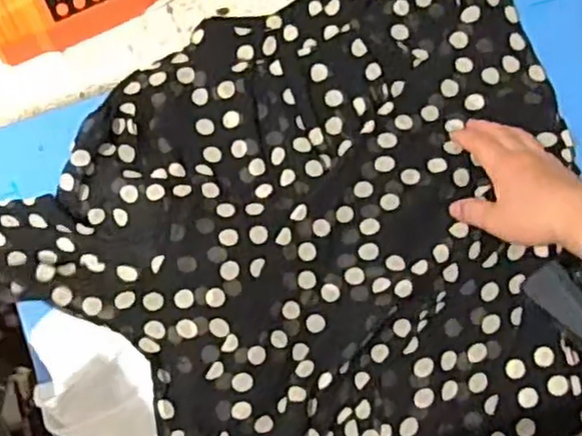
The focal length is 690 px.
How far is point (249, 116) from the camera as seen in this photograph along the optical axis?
0.614m

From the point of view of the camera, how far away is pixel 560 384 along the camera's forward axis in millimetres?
564

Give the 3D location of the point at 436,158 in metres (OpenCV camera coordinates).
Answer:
(0.124, -0.050, 0.617)

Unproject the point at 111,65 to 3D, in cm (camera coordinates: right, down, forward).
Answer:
(-17.2, -14.4, 65.4)

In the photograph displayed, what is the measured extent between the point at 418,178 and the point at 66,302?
0.309 meters

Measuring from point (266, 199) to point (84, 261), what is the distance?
0.522 feet

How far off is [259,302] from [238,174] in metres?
0.120

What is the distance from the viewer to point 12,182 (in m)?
0.584

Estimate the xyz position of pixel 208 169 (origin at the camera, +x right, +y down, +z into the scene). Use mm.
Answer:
(-72, -41, 590)

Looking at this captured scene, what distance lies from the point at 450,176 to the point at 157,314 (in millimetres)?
276

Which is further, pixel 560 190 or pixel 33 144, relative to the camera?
pixel 33 144

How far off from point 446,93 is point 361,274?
17.6 centimetres

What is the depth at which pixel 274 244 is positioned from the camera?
562mm

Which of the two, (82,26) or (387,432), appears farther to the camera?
(82,26)

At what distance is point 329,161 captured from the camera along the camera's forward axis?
61.1 centimetres

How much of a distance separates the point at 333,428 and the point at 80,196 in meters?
0.282

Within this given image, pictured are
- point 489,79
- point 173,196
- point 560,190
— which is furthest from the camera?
point 489,79

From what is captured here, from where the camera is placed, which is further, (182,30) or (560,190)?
(182,30)

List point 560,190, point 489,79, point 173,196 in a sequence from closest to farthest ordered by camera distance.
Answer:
point 560,190, point 173,196, point 489,79

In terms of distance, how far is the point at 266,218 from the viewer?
570 millimetres

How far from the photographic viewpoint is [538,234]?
19.80 inches

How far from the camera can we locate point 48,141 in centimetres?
60.2

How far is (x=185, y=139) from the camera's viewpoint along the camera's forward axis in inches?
23.65
